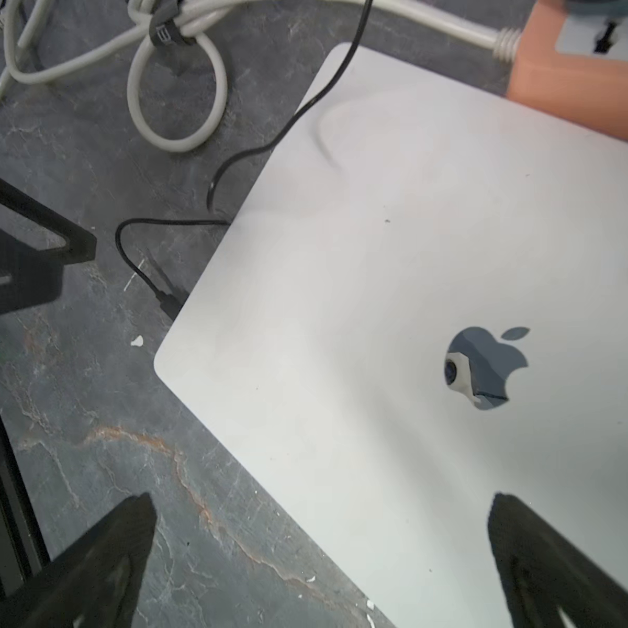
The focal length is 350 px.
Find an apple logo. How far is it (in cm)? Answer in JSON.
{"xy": [488, 363], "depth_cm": 15.1}
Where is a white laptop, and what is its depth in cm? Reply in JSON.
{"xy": [429, 217], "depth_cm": 16.8}
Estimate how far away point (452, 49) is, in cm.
19.1
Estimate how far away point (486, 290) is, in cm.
15.5
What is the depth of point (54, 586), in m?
0.063
